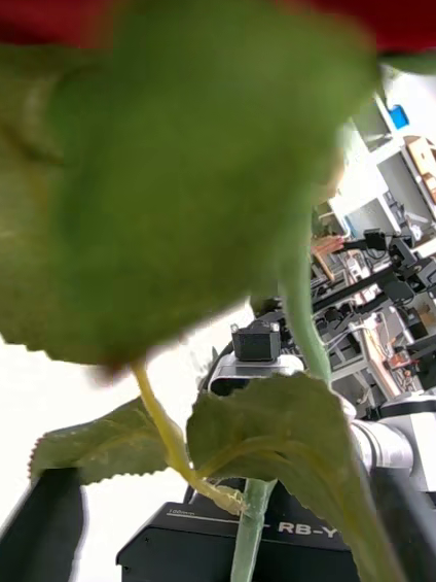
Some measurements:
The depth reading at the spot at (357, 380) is 4.8 m.
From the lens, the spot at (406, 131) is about 4.8 m away.
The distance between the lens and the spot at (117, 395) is 0.5 m.
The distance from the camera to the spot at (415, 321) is 4.8 m.
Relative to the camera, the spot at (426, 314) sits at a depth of 4.8 m.
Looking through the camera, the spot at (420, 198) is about 4.9 m away.
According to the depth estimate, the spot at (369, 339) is 2.9 m from the camera.
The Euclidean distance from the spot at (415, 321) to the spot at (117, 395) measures 4.9 m.
